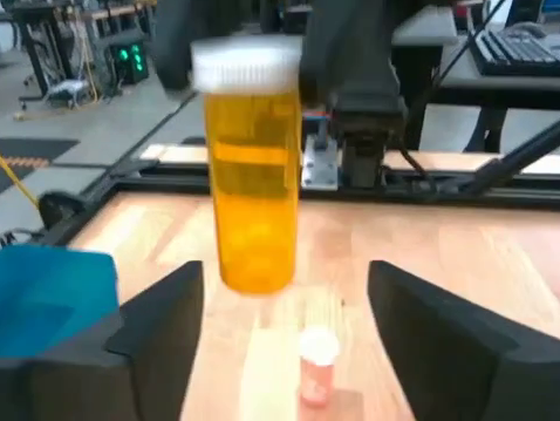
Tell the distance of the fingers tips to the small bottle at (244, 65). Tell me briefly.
Around 61 millimetres to the small bottle at (244, 65).
